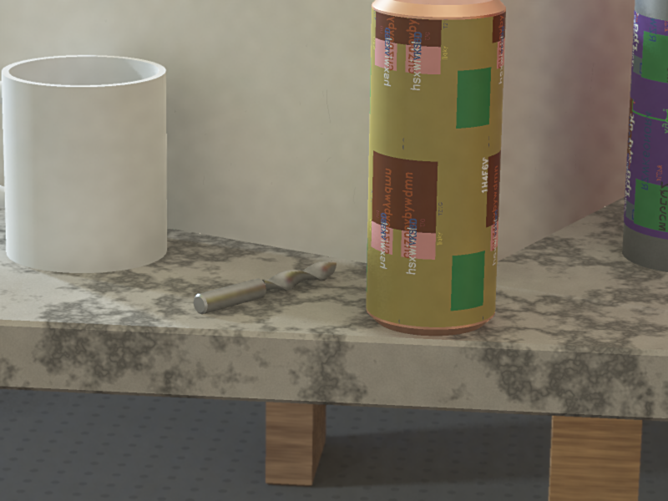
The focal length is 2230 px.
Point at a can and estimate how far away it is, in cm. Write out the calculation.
Position in the image: (434, 164)
Edges: (369, 166), (499, 168)
Span in pixels = sqrt((499 - 369)^2 + (168 - 166)^2) = 130 px
True span ≈ 5.2 cm
Depth = focal length * true span / span in pixels = 2230 * 5.2 / 130 = 89.2 cm
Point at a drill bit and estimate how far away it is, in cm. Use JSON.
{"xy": [260, 287], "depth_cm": 93.6}
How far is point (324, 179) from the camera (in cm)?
99.7
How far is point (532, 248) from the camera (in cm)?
102.3
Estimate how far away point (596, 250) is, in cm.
102.1
